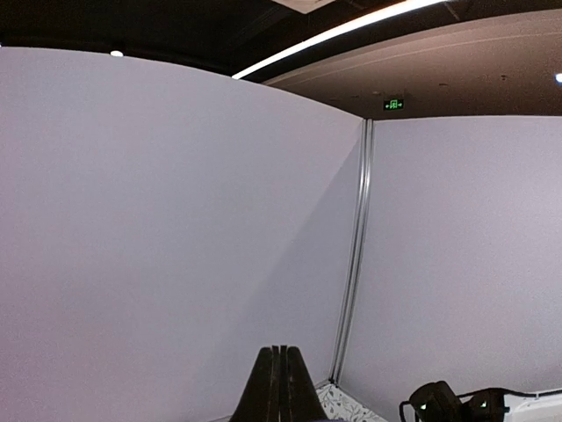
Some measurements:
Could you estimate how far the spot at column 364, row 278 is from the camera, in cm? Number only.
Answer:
93.9
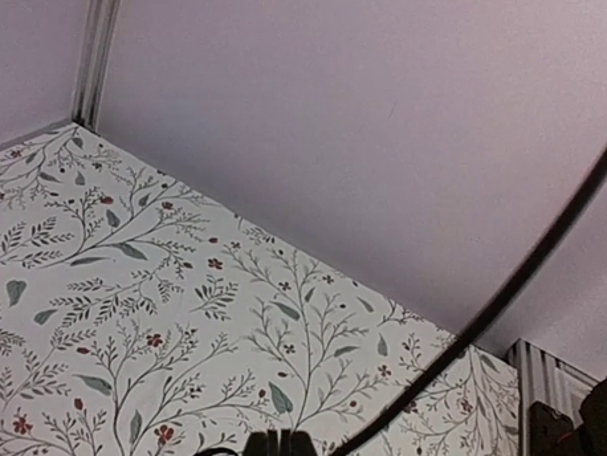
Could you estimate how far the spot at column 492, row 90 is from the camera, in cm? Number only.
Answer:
45.8
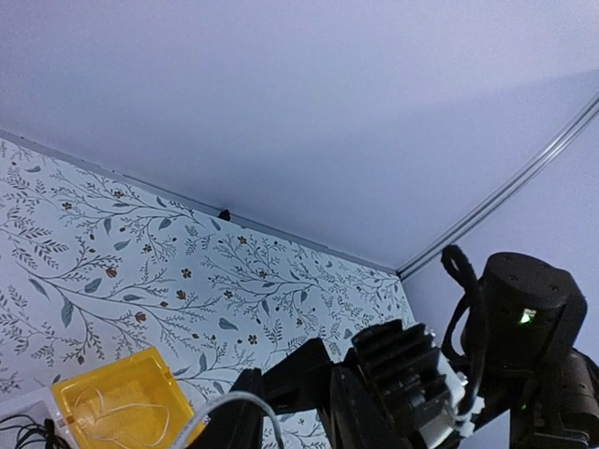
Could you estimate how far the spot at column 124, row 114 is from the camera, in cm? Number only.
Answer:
43.3
